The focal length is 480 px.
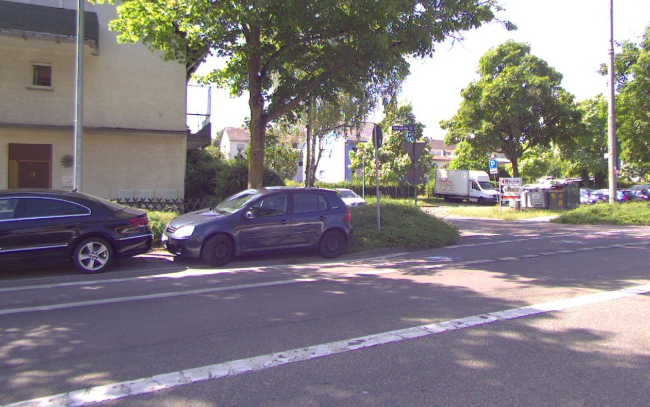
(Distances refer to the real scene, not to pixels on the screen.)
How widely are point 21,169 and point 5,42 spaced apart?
13.6ft

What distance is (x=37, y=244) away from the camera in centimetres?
783

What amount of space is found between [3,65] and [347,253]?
13.7 m

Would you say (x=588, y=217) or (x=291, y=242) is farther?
(x=588, y=217)

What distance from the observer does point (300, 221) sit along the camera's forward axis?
1014cm

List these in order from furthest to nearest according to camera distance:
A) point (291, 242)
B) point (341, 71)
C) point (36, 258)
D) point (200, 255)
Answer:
1. point (341, 71)
2. point (291, 242)
3. point (200, 255)
4. point (36, 258)

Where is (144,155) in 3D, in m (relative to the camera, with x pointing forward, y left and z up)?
(17.79, 6.74, 1.73)

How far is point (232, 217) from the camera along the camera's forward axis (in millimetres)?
9491

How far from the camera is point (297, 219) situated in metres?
10.2

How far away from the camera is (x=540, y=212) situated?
79.7 ft

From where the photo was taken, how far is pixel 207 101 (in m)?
19.5

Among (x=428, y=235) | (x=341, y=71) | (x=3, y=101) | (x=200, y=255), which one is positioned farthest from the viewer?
(x=3, y=101)

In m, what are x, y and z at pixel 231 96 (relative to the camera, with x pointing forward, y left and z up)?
(16.13, 3.20, 3.52)

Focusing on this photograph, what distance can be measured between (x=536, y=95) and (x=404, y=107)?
69.5 feet

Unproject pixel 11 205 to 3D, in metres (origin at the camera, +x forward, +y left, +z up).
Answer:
(7.81, 5.12, -0.03)

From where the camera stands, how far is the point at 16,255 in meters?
7.76

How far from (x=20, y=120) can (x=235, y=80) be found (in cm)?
696

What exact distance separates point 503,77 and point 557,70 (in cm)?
513

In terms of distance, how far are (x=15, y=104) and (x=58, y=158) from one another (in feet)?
7.22

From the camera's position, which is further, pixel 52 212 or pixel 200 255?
pixel 200 255

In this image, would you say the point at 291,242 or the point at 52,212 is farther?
the point at 291,242

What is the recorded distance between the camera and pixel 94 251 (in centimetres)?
838

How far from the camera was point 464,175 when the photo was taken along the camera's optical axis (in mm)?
45652
